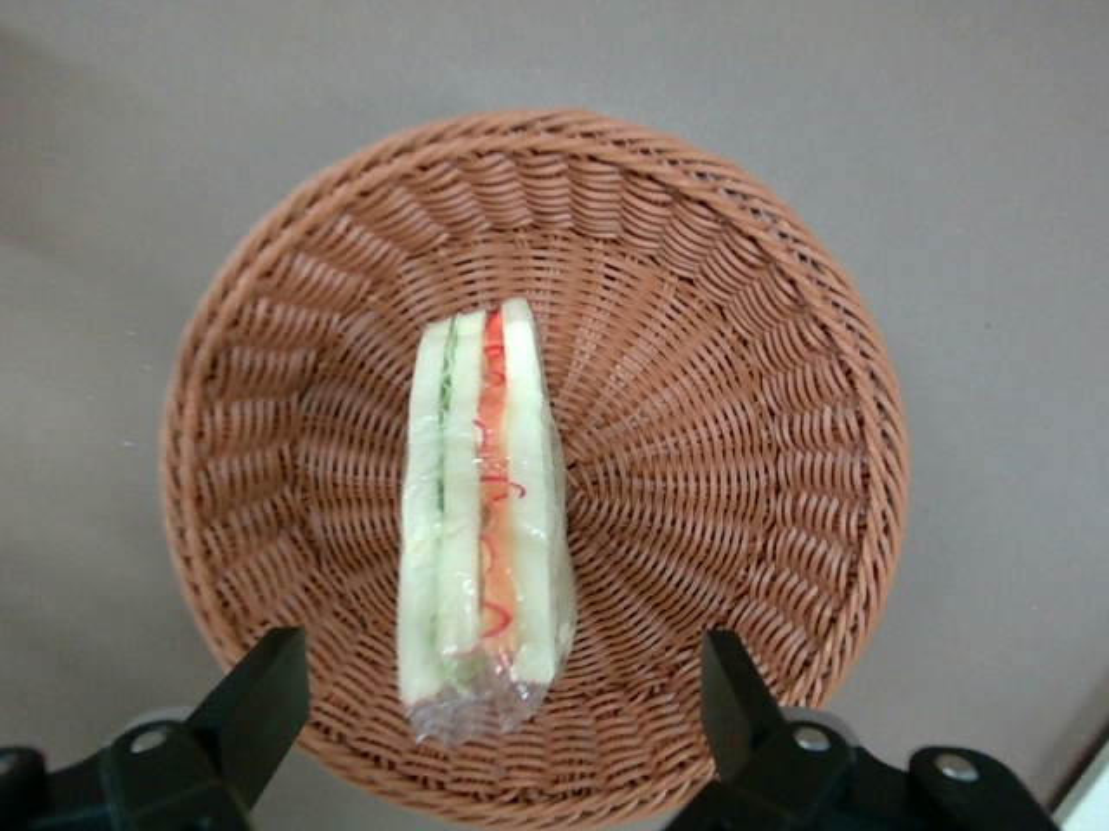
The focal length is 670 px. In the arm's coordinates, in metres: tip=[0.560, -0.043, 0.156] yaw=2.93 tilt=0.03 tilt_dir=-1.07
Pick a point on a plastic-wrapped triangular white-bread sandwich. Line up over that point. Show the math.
Plastic-wrapped triangular white-bread sandwich: at (484, 530)
Going straight down, the gripper lands at: (521, 573)
Offset right in the picture ≈ -0.013 m
Offset up in the picture ≈ 0.011 m
Picture right, in the arm's axes = (cos(yaw), sin(yaw)) = (cos(2.93), sin(2.93)) = (-0.978, 0.210)
Picture up, in the arm's axes = (-sin(yaw), cos(yaw)) = (-0.210, -0.978)
Move = offset right × picture right + offset up × picture up = -0.013 × (-0.978, 0.210) + 0.011 × (-0.210, -0.978) = (0.010, -0.013) m
Target = tip + move = (0.560, -0.043) + (0.010, -0.013) = (0.570, -0.056) m
Length of the move = √(0.010² + (-0.013)²) = 0.016 m
Lined up before the move (within 0.02 m)? 0.016 < 0.02, so yes
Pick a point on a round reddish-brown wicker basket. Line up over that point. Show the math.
Round reddish-brown wicker basket: at (745, 433)
Going straight down, the gripper lands at: (521, 573)
Offset right in the picture ≈ 0.092 m
Offset up in the picture ≈ 0.027 m
Picture right, in the arm's axes = (cos(yaw), sin(yaw)) = (cos(2.93), sin(2.93)) = (-0.978, 0.210)
Picture up, in the arm's axes = (-sin(yaw), cos(yaw)) = (-0.210, -0.978)
Move = offset right × picture right + offset up × picture up = 0.092 × (-0.978, 0.210) + 0.027 × (-0.210, -0.978) = (-0.096, -0.007) m
Target = tip + move = (0.560, -0.043) + (-0.096, -0.007) = (0.464, -0.050) m
Length of the move = √((-0.096)² + (-0.007)²) = 0.096 m
Lined up before the move (within 0.02 m)? 0.096 ≥ 0.02, so no
